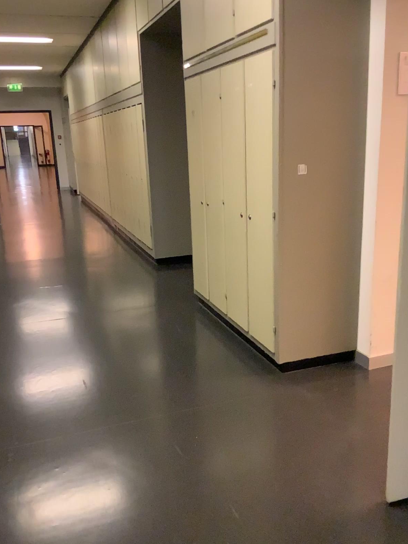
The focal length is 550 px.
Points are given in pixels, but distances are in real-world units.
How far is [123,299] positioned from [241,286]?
1.56 metres

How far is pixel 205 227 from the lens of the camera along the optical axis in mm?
4255

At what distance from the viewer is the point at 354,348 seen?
11.2 ft

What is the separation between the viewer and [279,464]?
7.78 feet

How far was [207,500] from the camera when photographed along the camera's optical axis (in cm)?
216

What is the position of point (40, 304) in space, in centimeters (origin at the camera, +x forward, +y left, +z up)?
(477, 142, -29)

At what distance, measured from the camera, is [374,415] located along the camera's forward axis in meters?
2.75

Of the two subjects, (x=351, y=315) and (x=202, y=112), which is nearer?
(x=351, y=315)

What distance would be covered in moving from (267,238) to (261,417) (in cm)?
104

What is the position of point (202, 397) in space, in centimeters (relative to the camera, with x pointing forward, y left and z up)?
(302, 1, -70)

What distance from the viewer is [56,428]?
2.75m

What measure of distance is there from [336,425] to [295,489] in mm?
560

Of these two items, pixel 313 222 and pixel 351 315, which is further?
pixel 351 315

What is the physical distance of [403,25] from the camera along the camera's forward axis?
2840mm

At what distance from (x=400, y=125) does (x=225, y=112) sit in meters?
1.13

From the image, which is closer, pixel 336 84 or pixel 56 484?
pixel 56 484

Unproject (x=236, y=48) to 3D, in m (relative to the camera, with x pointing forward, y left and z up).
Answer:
(3.28, -0.19, 1.34)

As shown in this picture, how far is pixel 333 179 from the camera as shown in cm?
310

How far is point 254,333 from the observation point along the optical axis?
11.6ft

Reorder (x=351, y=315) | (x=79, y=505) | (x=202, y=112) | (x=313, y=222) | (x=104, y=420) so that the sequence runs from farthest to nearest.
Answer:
1. (x=202, y=112)
2. (x=351, y=315)
3. (x=313, y=222)
4. (x=104, y=420)
5. (x=79, y=505)

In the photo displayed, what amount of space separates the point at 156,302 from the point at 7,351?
4.51 feet

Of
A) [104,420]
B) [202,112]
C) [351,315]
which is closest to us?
[104,420]

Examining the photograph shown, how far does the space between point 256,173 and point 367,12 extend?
3.38 ft
